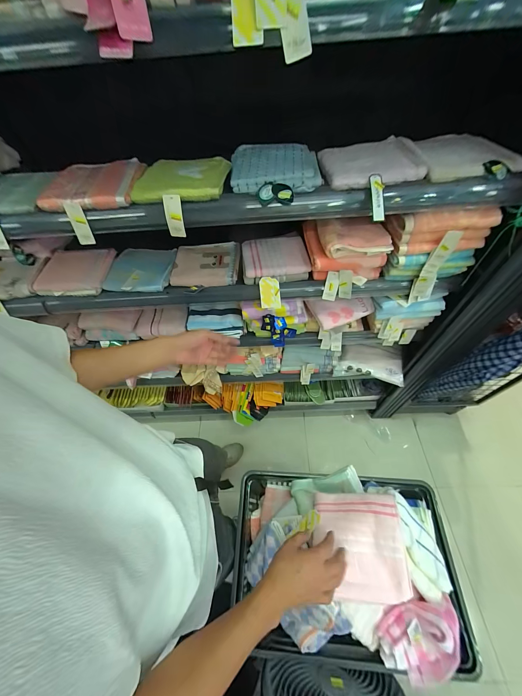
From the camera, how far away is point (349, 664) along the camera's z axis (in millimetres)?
483

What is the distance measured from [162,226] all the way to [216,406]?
0.987 meters

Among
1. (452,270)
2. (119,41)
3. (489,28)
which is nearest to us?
(119,41)

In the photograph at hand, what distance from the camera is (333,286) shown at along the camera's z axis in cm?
69.3

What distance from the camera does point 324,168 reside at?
53.1 centimetres

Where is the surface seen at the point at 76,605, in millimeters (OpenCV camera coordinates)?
(-134, 187, 182)

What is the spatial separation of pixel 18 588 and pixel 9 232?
0.677 meters

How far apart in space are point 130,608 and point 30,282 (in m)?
0.882

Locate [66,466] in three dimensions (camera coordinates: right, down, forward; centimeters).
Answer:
(-17.7, 10.8, 22.9)

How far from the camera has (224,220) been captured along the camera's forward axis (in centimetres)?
52.7

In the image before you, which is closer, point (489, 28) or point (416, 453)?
point (489, 28)

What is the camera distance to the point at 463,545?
1.171 m

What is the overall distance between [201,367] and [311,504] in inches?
28.99

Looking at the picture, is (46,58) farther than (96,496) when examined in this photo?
Yes

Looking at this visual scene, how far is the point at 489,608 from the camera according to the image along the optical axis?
3.385 feet

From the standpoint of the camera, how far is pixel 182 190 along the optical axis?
485mm

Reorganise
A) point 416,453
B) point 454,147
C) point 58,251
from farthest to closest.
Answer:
point 416,453 → point 58,251 → point 454,147

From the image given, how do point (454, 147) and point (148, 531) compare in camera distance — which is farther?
point (454, 147)

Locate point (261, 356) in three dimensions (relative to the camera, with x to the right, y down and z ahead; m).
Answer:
(0.002, 0.039, 1.088)

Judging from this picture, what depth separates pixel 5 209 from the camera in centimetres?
51.8

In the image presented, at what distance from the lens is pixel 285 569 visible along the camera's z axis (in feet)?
1.318

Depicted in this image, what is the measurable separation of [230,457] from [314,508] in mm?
904

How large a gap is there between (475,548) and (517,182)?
1.511 m
